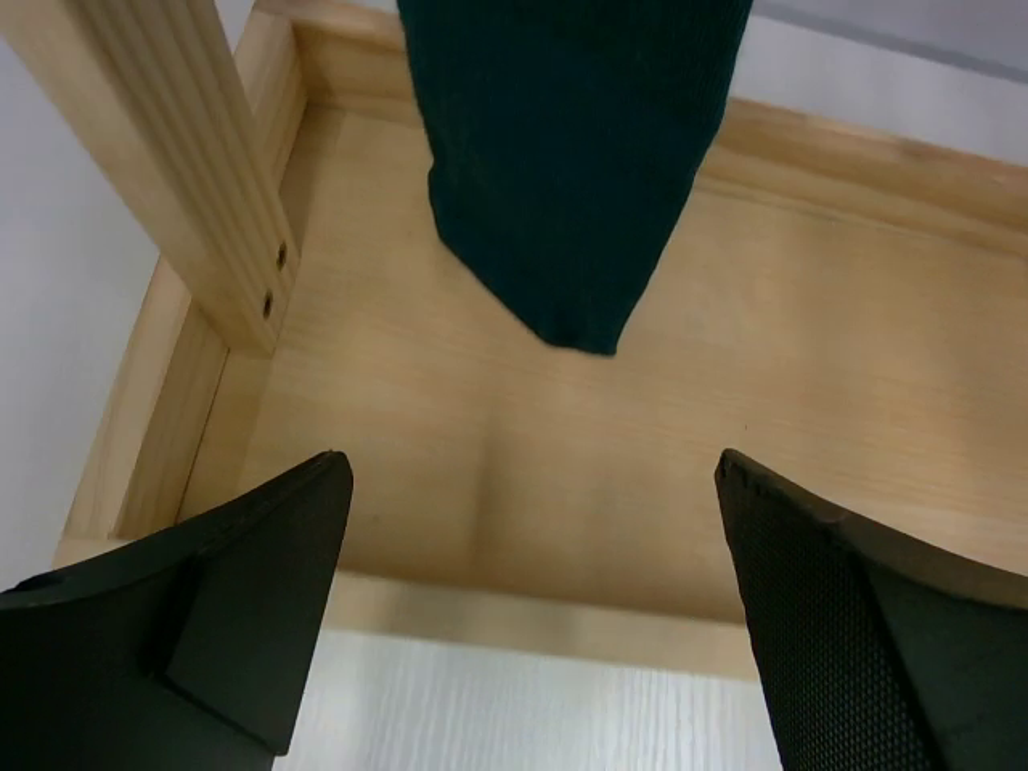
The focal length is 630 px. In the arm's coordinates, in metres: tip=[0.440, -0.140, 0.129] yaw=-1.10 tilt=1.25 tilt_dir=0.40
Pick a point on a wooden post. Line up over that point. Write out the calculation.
Wooden post: at (140, 76)
Where the gripper would land: (479, 532)
Gap right in the image: about -0.086 m
Gap up in the image: about 0.069 m
Image right, in the arm's axes = (cos(yaw), sin(yaw)) = (cos(-1.10), sin(-1.10)) = (0.454, -0.891)
Image up, in the arm's axes = (-sin(yaw), cos(yaw)) = (0.891, 0.454)
Move = gap right * image right + gap up * image up = -0.086 * (0.454, -0.891) + 0.069 * (0.891, 0.454) = (0.022, 0.108) m
Goal = tip + move = (0.440, -0.140) + (0.022, 0.108) = (0.462, -0.032) m
Length of the move = sqrt(0.022^2 + 0.108^2) = 0.110 m
Lined up before the move (within 0.02 m)? 0.110 >= 0.02, so no
